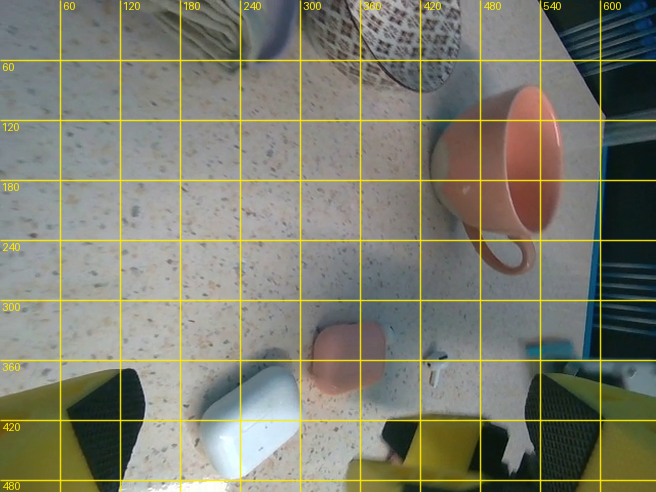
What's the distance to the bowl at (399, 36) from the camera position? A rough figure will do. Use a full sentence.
The camera sees the bowl at (399, 36) at a depth of 28 cm.
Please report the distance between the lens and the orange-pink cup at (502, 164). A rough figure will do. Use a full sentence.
The camera is separated from the orange-pink cup at (502, 164) by 28 cm.
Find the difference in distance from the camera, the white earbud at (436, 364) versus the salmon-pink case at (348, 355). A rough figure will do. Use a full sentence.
Along the optical axis, the white earbud at (436, 364) is offset behind the salmon-pink case at (348, 355) by 8 cm.
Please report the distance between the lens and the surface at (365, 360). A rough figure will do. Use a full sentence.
Seen from the camera, the surface at (365, 360) lies at a depth of 27 cm.
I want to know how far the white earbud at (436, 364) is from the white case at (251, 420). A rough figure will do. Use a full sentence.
The distance of the white earbud at (436, 364) from the white case at (251, 420) is about 19 cm.
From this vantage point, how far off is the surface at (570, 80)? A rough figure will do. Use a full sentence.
Looking through the camera, the surface at (570, 80) is about 59 cm away.
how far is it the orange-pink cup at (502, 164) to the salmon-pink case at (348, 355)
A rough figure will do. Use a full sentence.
In the real scene, the orange-pink cup at (502, 164) and the salmon-pink case at (348, 355) are separated by 17 cm, point to point.
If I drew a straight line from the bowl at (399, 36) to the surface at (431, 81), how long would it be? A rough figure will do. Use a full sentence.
The real-world distance between the bowl at (399, 36) and the surface at (431, 81) is approximately 5 cm.
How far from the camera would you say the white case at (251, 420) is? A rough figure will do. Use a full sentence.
The white case at (251, 420) has a depth from the camera of 21 cm.
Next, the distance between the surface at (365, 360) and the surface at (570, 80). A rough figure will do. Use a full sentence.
A straight line from the surface at (365, 360) to the surface at (570, 80) would be 57 cm long.
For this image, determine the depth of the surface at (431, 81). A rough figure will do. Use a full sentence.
Measured from the camera, the surface at (431, 81) is 25 cm away.
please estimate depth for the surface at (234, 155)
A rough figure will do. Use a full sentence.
By my estimate, the surface at (234, 155) is 22 cm from the camera.
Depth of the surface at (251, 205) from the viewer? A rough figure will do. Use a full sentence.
The depth of the surface at (251, 205) is 23 cm.
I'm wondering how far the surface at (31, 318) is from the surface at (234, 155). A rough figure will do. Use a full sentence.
Measured in 3D, the distance from the surface at (234, 155) to the surface at (31, 318) is 12 cm.
